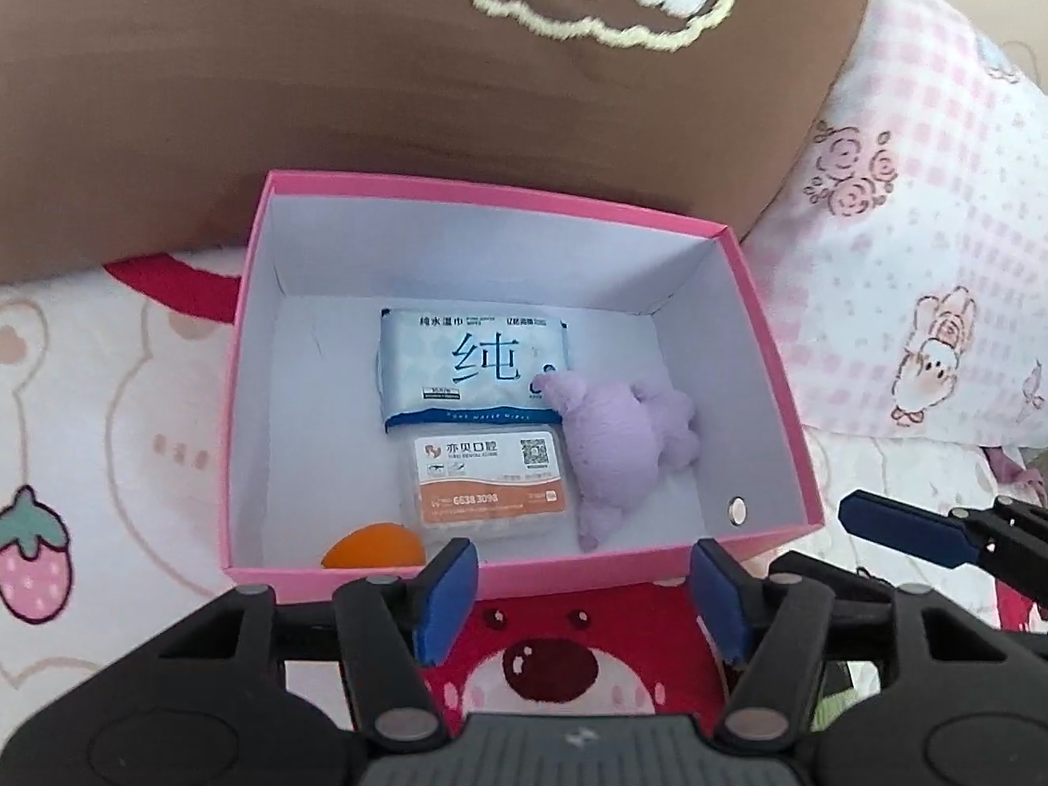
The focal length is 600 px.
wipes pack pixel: (475,367)
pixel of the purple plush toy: (629,438)
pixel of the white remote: no white remote in this image
